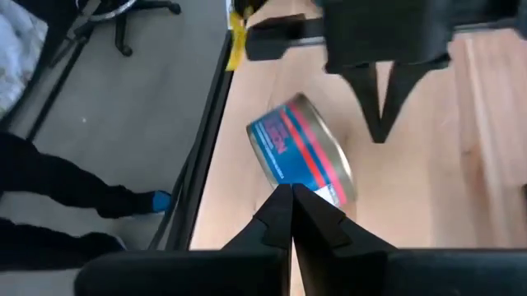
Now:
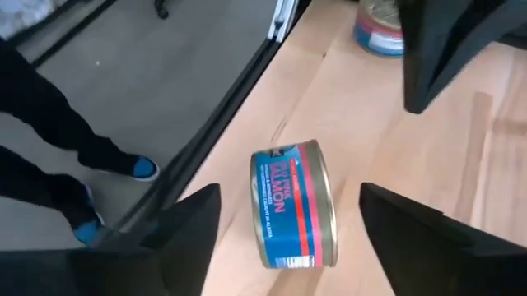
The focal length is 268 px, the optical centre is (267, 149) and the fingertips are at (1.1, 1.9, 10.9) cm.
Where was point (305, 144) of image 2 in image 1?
[291, 98]
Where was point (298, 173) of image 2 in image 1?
[288, 114]
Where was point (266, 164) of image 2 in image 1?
[259, 122]
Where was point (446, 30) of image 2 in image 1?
out of view
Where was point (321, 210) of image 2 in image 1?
[323, 143]
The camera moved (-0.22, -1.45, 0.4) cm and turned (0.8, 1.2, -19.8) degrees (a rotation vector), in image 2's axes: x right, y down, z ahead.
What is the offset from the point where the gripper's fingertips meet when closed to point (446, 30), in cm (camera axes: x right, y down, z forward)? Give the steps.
Match in image 1: out of view, so can't triangulate
Estimated depth ≈ 14.8 cm
Right of the camera ≈ 10.0 cm
Down from the camera ≈ -6.7 cm
From the fingertips = (right, down, depth) − fingertips = (10.0, -6.7, 14.8) − (1.1, 1.9, 10.9) = (8.9, -8.6, 3.9) cm
Between the fingers? no
